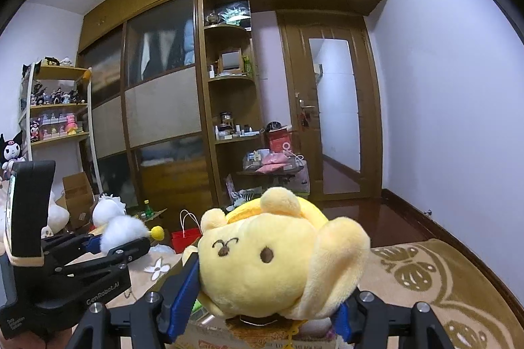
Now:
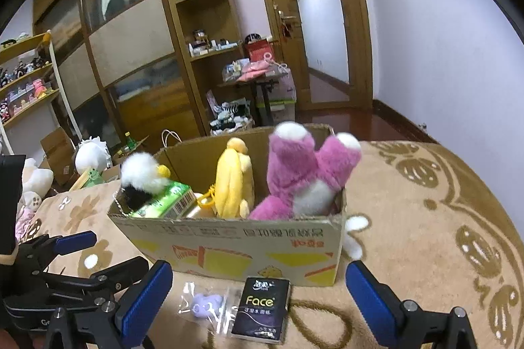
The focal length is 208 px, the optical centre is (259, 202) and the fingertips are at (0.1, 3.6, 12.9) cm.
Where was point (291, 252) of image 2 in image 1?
out of view
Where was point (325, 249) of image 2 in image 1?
out of view
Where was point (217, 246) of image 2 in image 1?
[239, 348]
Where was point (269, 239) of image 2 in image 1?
out of view
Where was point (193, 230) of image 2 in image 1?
[223, 336]
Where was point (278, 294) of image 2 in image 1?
out of view
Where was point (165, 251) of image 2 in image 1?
[190, 341]
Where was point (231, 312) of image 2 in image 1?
out of view
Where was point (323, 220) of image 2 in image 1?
[322, 341]
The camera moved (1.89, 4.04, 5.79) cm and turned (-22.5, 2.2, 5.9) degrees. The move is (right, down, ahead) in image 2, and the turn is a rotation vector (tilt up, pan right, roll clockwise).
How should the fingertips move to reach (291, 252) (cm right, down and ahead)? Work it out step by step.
Same point in image 1: out of view, so can't triangulate
Estimated depth ~ 15.8 cm
Right of the camera = (x - centre x) * depth / focal length = (291 - 259) * 15.8 / 208 = 2.4 cm
Down from the camera = (y - centre y) * depth / focal length = (252 - 202) * 15.8 / 208 = 3.8 cm
From the fingertips = (right, down, depth) - fingertips = (2.4, 3.8, 15.8) - (0.1, 3.6, 12.9) = (2.3, 0.2, 2.9) cm
Between the fingers? no
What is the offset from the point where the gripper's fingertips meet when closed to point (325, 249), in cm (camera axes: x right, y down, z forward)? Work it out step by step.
Same point in image 1: out of view, so can't triangulate
Estimated depth ~ 14.7 cm
Right of the camera ~ 5.0 cm
Down from the camera ~ 3.5 cm
From the fingertips = (right, down, depth) - fingertips = (5.0, 3.5, 14.7) - (0.1, 3.6, 12.9) = (4.9, -0.1, 1.8) cm
Between the fingers? no
